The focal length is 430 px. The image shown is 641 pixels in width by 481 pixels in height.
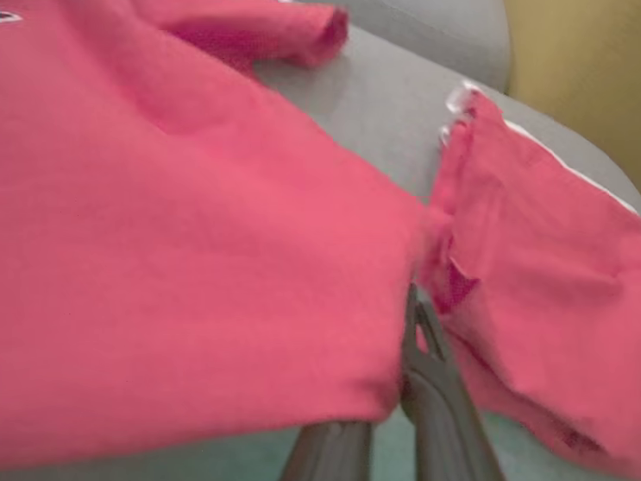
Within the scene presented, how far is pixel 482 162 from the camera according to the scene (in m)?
0.167

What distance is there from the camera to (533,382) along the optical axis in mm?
141

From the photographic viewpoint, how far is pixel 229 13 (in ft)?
0.676

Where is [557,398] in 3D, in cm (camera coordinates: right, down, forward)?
(8.6, 5.8, 14.1)

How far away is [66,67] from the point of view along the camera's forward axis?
160 mm

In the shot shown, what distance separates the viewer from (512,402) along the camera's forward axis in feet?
0.494

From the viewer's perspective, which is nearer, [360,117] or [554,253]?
[554,253]

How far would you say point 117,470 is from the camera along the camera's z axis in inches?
4.77

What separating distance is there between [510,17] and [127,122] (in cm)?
63.6

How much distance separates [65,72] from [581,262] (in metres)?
0.219

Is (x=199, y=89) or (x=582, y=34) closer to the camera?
(x=199, y=89)

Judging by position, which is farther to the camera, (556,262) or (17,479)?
(556,262)

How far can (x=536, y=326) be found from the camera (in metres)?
0.157

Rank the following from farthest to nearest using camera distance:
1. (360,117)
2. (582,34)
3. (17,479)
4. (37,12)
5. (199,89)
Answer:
1. (582,34)
2. (360,117)
3. (37,12)
4. (199,89)
5. (17,479)

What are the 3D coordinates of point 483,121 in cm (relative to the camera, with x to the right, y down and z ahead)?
(7.2, -5.3, 18.2)

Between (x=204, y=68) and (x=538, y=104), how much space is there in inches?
18.08

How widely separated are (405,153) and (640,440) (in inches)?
6.93

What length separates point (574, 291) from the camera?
173mm

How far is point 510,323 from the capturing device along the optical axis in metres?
0.151

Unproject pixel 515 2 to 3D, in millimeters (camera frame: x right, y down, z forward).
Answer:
(284, -351, 600)

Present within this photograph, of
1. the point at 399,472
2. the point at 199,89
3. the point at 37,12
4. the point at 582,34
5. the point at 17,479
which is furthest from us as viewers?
the point at 582,34

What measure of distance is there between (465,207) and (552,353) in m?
0.067

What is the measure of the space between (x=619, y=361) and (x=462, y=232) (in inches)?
3.61
